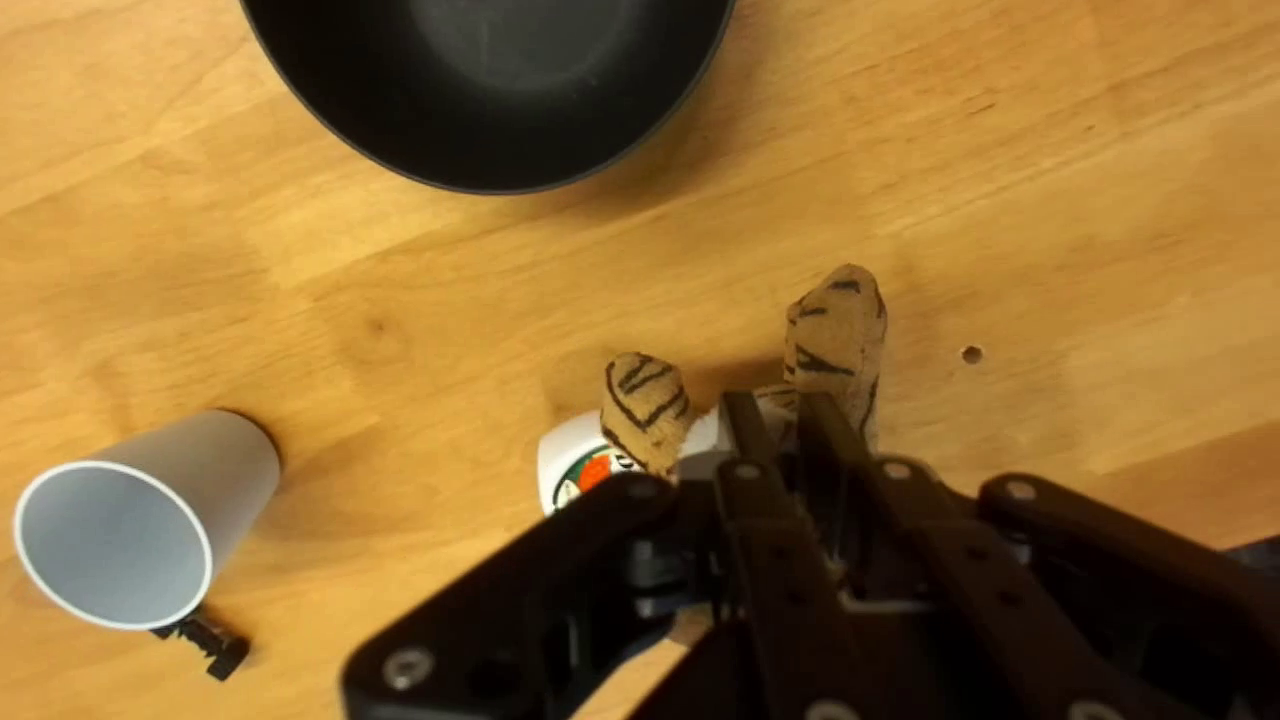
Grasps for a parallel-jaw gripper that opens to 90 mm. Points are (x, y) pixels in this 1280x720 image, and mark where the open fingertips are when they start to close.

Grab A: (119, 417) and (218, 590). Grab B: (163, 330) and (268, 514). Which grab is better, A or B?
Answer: A

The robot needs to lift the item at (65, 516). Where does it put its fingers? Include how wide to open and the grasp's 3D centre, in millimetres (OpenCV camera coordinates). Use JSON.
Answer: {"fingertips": [[79, 435], [237, 581]], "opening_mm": 90, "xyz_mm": [-211, 64, 321]}

